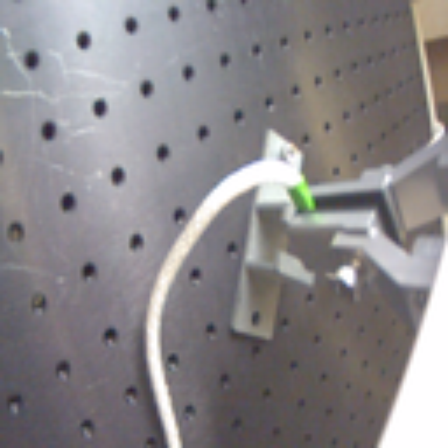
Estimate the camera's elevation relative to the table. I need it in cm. 16.1cm.
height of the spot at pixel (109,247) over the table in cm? 0.0cm.
